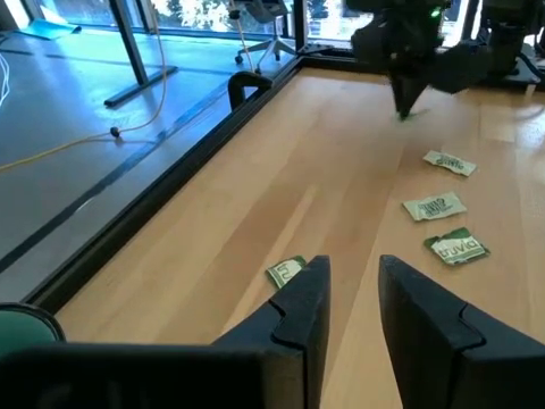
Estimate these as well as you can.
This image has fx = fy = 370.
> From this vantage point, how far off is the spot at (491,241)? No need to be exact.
about 34 cm
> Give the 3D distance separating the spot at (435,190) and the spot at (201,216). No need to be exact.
about 27 cm
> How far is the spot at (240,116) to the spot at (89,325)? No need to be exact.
about 36 cm
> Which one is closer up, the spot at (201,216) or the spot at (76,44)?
the spot at (201,216)
